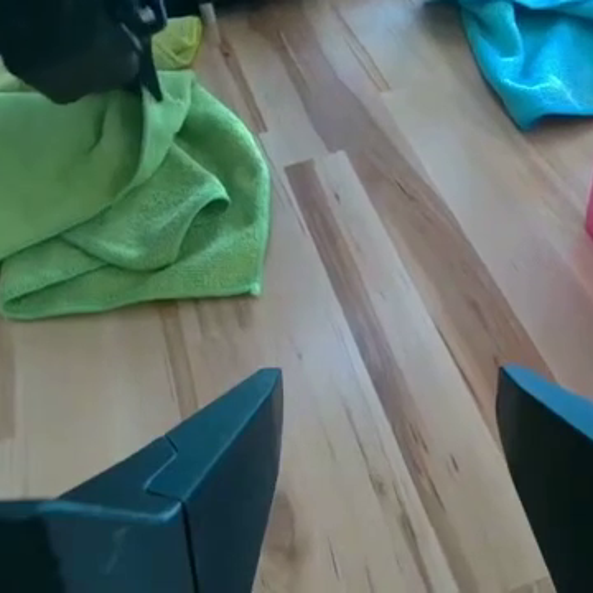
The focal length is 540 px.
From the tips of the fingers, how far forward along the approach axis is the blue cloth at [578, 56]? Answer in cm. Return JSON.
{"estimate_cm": 34.3}

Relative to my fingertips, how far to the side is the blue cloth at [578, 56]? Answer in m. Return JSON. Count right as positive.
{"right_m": 0.169}

